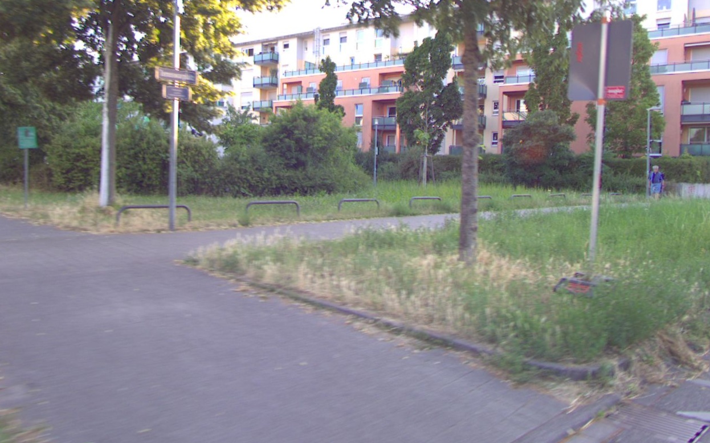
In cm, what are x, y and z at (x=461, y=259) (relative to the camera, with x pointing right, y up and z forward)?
(132, -46, 746)

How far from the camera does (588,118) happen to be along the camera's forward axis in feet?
155

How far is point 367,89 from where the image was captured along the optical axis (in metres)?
57.7

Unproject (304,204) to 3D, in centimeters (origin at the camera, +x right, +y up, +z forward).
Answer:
(-143, 47, 1582)

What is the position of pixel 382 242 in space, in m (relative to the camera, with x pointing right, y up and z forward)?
(0.42, -0.32, 9.27)

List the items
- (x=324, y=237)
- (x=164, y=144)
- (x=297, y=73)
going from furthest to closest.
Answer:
(x=297, y=73), (x=164, y=144), (x=324, y=237)

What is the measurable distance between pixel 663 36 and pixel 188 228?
45.7 meters

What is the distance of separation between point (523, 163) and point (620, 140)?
818 cm

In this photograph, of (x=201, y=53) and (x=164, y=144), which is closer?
(x=201, y=53)

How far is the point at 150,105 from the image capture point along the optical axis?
41.9 feet

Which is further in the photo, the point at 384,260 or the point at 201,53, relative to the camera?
the point at 201,53

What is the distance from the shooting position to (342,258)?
7.90m

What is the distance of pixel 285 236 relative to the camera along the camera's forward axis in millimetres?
10047

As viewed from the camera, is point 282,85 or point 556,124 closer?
point 556,124

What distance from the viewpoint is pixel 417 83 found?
49037 millimetres

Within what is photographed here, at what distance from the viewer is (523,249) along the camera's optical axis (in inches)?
342

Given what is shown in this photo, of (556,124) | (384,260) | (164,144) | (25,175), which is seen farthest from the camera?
(556,124)

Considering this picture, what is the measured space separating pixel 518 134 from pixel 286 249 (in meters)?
30.2

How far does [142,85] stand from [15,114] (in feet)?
35.1

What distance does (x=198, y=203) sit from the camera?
15.9m

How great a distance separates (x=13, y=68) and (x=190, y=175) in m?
7.43

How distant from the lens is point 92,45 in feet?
43.4

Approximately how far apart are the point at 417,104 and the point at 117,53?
36.1m
